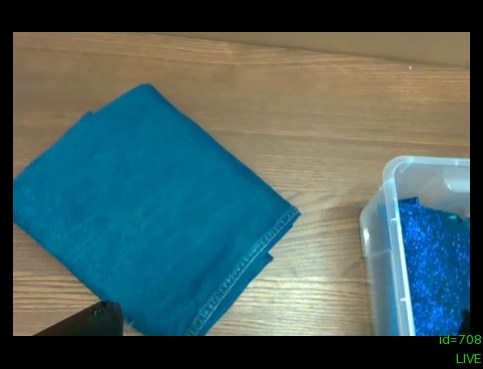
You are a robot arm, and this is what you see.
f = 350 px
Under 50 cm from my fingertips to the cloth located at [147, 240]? yes
